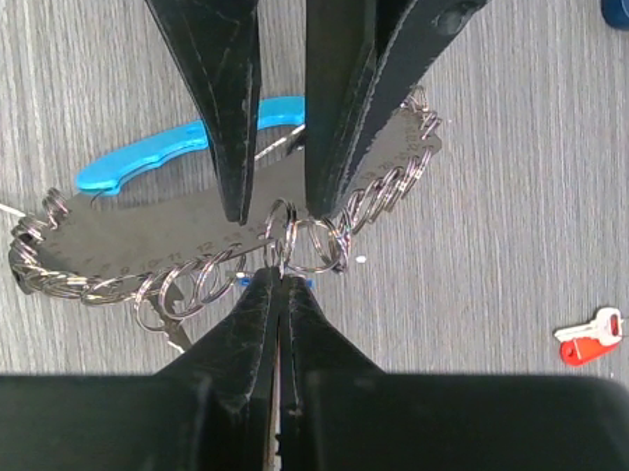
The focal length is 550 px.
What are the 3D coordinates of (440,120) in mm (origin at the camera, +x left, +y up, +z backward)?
(-72, 66, -314)

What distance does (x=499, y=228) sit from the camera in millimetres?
336

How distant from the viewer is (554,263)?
35.2 cm

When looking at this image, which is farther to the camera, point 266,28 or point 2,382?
point 266,28

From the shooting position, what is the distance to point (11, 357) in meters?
0.253

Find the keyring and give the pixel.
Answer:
(308,245)

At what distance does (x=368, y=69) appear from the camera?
4.50 inches

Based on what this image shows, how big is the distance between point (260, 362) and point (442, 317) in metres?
0.260

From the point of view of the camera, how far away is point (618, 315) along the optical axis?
36.9 cm

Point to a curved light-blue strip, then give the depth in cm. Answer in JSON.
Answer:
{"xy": [147, 160], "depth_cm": 24.8}

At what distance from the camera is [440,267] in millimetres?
326

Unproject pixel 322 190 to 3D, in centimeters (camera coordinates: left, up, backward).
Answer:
(-0.2, 1.3, -15.3)

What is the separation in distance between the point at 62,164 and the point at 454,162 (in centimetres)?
21.3

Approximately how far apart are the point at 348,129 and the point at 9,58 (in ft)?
0.628

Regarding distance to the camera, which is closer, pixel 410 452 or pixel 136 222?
pixel 410 452

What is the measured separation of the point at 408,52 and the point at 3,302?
0.226 metres

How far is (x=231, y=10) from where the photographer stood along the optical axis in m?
0.093

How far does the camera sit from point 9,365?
0.253 metres
